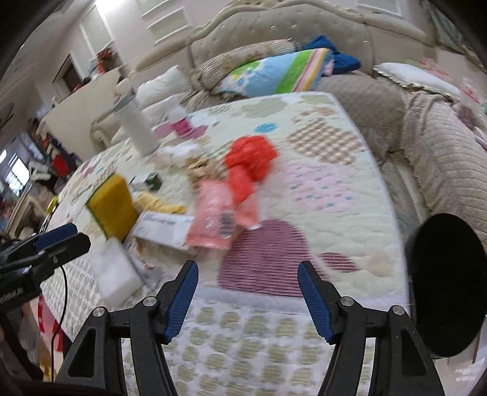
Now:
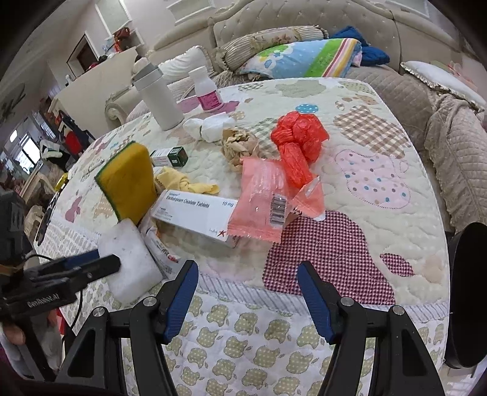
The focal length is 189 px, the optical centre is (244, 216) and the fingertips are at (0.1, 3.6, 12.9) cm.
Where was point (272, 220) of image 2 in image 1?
[221, 232]
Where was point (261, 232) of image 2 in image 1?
[213, 242]
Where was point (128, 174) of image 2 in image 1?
[112, 200]
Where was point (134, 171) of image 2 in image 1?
[117, 197]
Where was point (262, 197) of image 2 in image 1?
[213, 214]
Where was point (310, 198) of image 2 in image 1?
[248, 211]
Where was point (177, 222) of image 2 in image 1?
[152, 238]
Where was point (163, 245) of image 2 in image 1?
[142, 257]
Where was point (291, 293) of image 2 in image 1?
[240, 290]
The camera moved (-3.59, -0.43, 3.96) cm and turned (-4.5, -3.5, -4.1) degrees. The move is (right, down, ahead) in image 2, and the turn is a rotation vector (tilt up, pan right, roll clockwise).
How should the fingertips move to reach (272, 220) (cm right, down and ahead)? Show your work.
Match in image 1: (221, 232)
Lens distortion: small
Corrected for the turn = (221, 232) rotated by (4.5, 3.5, 4.1) degrees = (232, 216)
Parallax in x = 232 - 272 = -40 px
Pixels from centre = 232 - 244 = -12 px
Depth = (focal length * move right - pixels from centre * move ahead) / parallax = (189 * (-3.59) - (-12) * 3.96) / (-40) = (-678.51 - (-47.52)) / (-40) = -630.99 / (-40) = 15.8 cm
Right of the camera = (x - centre x) * depth / focal length = (272 - 244) * 15.8 / 189 = 2.3 cm
Down from the camera = (y - centre y) * depth / focal length = (220 - 216) * 15.8 / 189 = 0.3 cm
Offset = (right, down, depth) - fingertips = (2.3, 0.3, 15.8) - (0.1, 3.6, 12.9) = (2.2, -3.3, 2.9) cm
Would the fingertips close on that exact spot? no
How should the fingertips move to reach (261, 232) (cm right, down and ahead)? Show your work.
Match in image 1: (213, 242)
Lens distortion: small
Corrected for the turn = (213, 242) rotated by (4.5, 3.5, 4.1) degrees = (224, 225)
Parallax in x = 224 - 261 = -37 px
Pixels from centre = 224 - 244 = -20 px
Depth = (focal length * move right - pixels from centre * move ahead) / parallax = (189 * (-3.59) - (-20) * 3.96) / (-37) = (-678.51 - (-79.2)) / (-37) = -599.31 / (-37) = 16.2 cm
Right of the camera = (x - centre x) * depth / focal length = (261 - 244) * 16.2 / 189 = 1.5 cm
Down from the camera = (y - centre y) * depth / focal length = (232 - 216) * 16.2 / 189 = 1.4 cm
Offset = (right, down, depth) - fingertips = (1.5, 1.4, 16.2) - (0.1, 3.6, 12.9) = (1.4, -2.2, 3.3) cm
Would the fingertips close on that exact spot? no
